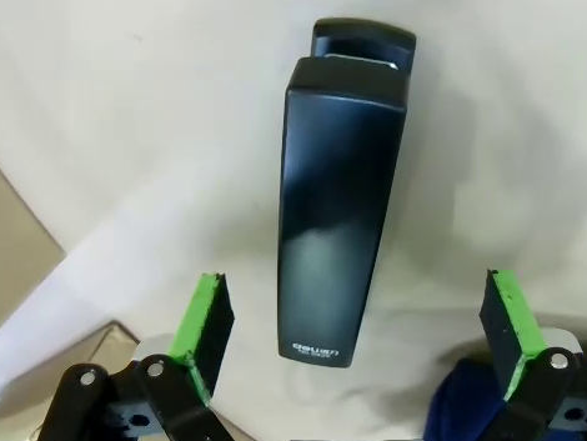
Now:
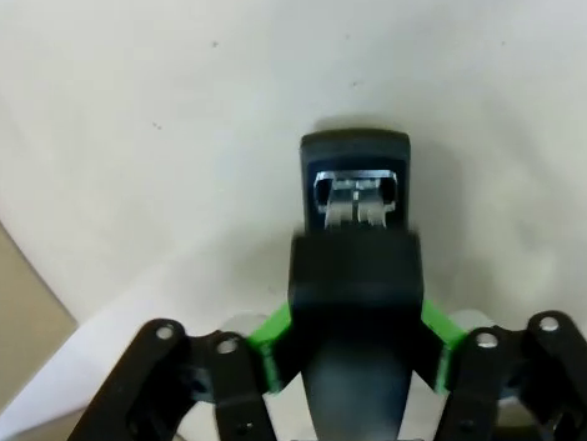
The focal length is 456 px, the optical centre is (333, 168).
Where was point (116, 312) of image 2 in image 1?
[102, 237]
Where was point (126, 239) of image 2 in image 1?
[110, 157]
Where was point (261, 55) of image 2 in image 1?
out of view
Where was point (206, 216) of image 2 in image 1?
[188, 127]
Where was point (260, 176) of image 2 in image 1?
[241, 82]
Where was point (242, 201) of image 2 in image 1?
[224, 109]
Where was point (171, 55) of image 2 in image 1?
out of view
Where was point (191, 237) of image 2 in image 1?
[174, 151]
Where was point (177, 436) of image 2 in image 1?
hidden
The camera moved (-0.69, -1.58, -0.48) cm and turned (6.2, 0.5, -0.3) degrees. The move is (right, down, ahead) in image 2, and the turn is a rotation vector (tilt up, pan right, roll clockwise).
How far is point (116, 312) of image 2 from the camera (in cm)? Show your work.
Same point in image 1: (102, 237)
Lens distortion: too large to triangulate
Estimated depth ~ 18.6 cm
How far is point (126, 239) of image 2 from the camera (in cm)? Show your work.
Same point in image 1: (110, 157)
Lens distortion: too large to triangulate
Estimated depth ~ 17.3 cm
